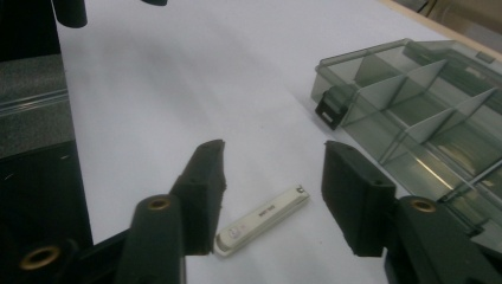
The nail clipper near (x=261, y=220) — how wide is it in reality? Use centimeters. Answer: Something like 1.5 cm.
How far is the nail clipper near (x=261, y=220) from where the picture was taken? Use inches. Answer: It's roughly 6.4 in from the lens.
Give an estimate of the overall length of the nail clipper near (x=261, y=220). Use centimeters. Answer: Roughly 7.3 cm at its longest.
